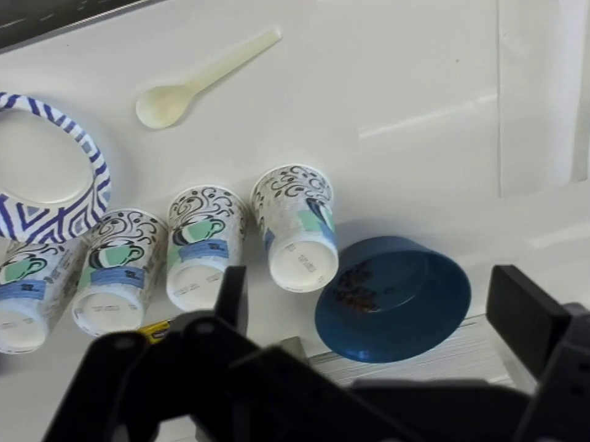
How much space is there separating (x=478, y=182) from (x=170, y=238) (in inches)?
13.18

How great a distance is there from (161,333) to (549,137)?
1.660ft

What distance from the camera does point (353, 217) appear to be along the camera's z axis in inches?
20.10

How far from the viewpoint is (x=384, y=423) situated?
0.244ft

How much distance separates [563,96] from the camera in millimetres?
453

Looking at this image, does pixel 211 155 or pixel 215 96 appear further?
pixel 211 155

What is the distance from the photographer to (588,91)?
45.3cm

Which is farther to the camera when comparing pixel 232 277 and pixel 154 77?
pixel 154 77

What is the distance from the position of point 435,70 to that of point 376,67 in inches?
2.23

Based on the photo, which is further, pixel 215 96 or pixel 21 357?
pixel 21 357

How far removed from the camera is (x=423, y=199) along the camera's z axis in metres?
0.506

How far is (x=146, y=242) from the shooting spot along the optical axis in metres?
0.451

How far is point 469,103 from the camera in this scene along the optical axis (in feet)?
1.463

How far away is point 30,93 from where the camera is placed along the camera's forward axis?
397 millimetres

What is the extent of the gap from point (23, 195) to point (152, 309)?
0.200 meters

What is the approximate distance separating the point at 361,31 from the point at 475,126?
0.518 feet

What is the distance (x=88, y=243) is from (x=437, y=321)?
418mm

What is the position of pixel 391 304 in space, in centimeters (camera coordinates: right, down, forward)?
(12.5, 10.8, 58.8)

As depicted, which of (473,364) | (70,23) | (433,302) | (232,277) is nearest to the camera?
(232,277)

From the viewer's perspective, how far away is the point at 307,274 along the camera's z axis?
0.400 metres

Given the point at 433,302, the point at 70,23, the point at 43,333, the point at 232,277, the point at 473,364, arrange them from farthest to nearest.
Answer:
the point at 473,364, the point at 433,302, the point at 43,333, the point at 70,23, the point at 232,277

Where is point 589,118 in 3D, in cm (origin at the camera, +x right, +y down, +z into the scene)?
(30.2, -10.5, 47.1)

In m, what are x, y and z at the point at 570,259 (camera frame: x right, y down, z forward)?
(0.352, 0.049, 0.584)
